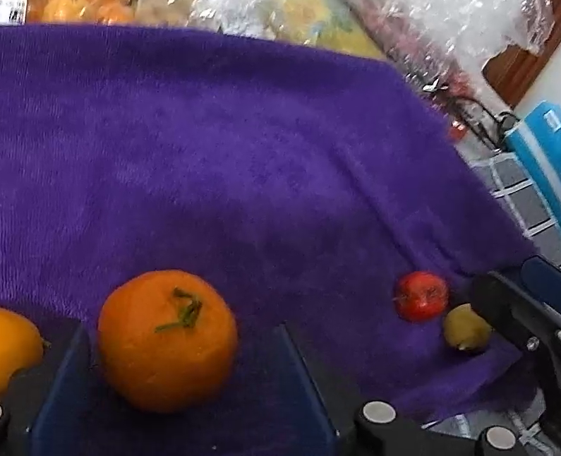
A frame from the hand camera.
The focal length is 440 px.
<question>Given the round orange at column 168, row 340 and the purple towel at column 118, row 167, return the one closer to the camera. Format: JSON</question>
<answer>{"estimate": "round orange"}</answer>
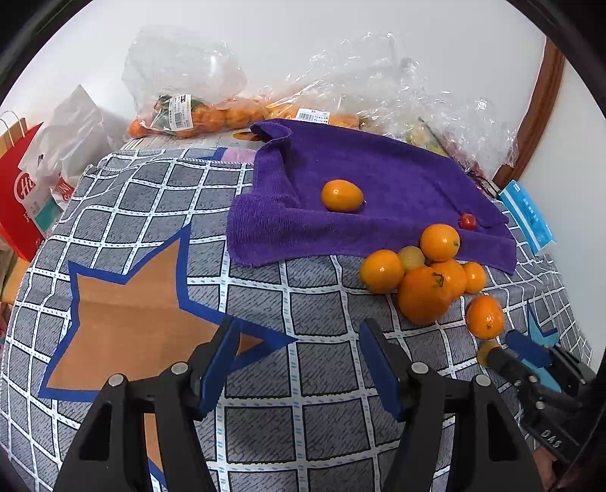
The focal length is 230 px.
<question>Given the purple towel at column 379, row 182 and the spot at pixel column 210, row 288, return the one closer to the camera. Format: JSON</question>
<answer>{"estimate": "spot at pixel column 210, row 288"}</answer>
